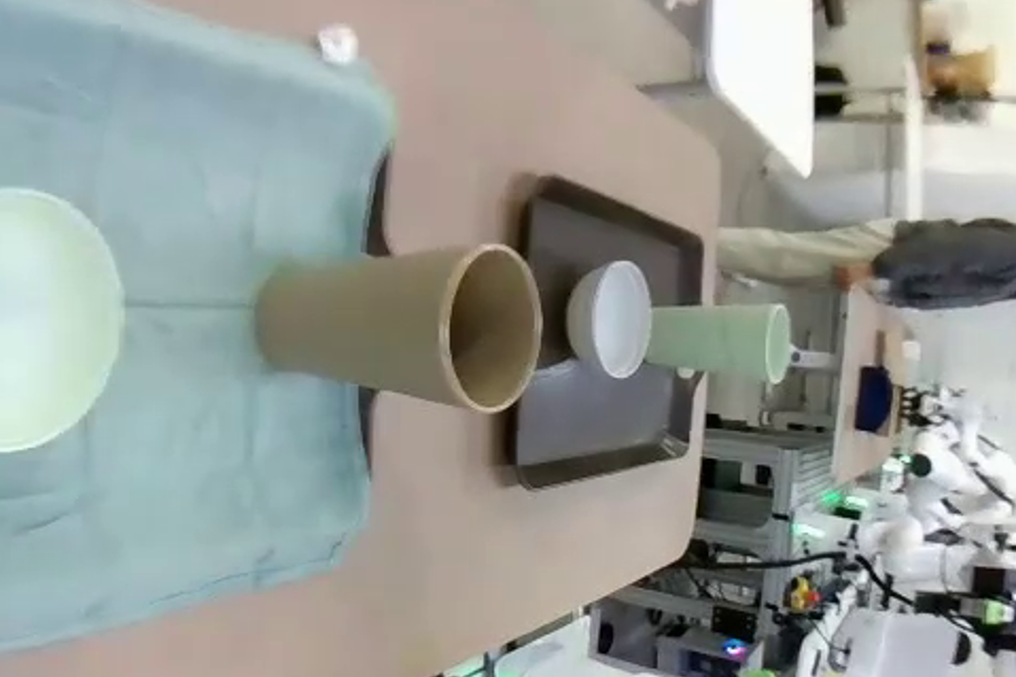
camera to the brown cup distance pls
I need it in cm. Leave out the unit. 36.8
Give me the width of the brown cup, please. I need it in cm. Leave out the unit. 7.2
